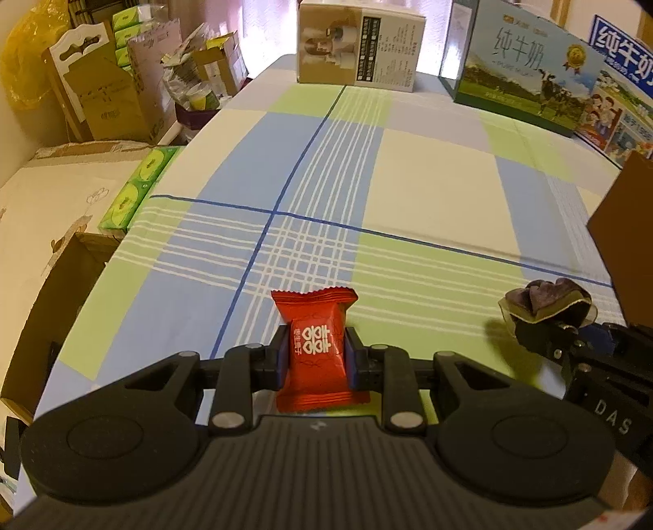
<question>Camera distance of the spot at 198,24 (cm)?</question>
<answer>106.4 centimeters</answer>
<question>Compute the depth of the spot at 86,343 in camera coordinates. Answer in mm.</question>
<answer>163 millimeters</answer>
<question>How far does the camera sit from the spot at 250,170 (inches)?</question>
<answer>10.8 inches</answer>
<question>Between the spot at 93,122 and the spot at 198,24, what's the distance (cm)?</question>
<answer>76.9 centimeters</answer>
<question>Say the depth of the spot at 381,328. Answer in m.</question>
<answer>0.185 meters</answer>
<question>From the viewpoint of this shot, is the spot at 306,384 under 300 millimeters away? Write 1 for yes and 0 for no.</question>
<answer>1</answer>
